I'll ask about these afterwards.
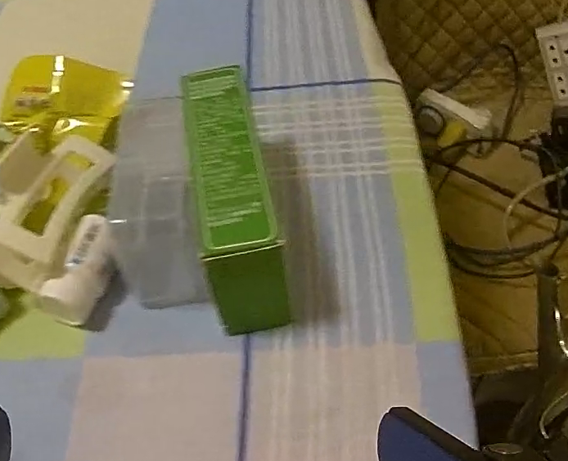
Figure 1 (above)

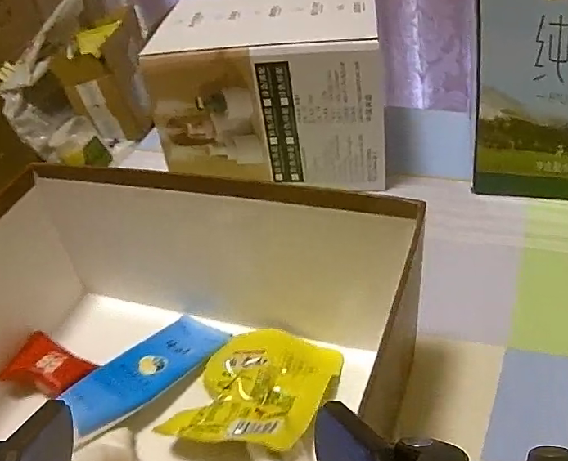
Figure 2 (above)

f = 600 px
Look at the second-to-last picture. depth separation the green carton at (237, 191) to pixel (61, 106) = 95 millimeters
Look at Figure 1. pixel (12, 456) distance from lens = 229 millimeters
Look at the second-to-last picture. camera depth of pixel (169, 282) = 262 millimeters
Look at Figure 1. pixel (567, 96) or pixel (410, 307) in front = pixel (410, 307)
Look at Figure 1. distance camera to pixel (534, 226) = 669 millimeters
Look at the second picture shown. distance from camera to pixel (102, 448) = 290 millimeters
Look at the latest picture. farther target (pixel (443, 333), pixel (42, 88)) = pixel (42, 88)
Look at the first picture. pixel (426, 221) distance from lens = 295 millimeters
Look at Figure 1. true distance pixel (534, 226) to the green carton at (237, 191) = 529 millimeters
